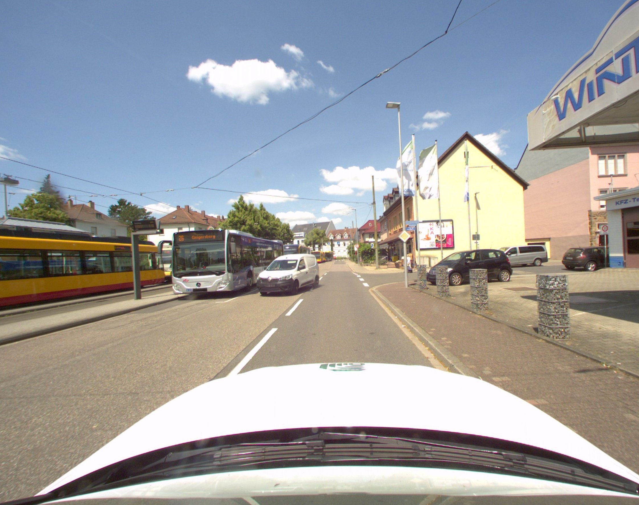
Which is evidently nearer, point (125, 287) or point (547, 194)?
point (125, 287)

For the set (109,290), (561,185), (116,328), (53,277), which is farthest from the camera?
(561,185)

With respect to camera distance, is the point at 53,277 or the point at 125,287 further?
the point at 125,287

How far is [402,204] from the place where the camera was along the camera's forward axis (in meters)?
31.1

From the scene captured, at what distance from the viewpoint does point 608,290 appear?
25.3 ft

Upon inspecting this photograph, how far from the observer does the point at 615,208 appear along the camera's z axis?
45.8ft

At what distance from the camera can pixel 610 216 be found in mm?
14475

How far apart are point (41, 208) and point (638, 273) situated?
227ft

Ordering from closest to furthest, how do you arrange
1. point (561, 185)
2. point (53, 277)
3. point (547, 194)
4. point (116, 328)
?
point (116, 328) → point (53, 277) → point (561, 185) → point (547, 194)

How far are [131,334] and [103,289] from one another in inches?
493

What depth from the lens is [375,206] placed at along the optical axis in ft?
98.7

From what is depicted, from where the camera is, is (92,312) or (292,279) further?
(292,279)

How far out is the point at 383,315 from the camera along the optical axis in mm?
7252

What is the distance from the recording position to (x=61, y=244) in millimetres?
14167

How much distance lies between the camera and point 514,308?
253 inches

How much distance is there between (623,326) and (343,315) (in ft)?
17.9

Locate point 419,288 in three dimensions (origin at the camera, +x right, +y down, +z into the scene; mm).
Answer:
(4189, 1462, 11239)

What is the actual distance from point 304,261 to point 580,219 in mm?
31134

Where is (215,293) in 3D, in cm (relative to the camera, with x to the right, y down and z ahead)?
(-505, 201, 1403)

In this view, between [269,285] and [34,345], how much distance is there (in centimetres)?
713

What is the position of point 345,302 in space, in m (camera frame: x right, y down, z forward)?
(0.94, 1.70, 9.54)

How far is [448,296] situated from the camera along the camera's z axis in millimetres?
8488

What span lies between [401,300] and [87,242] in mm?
16525
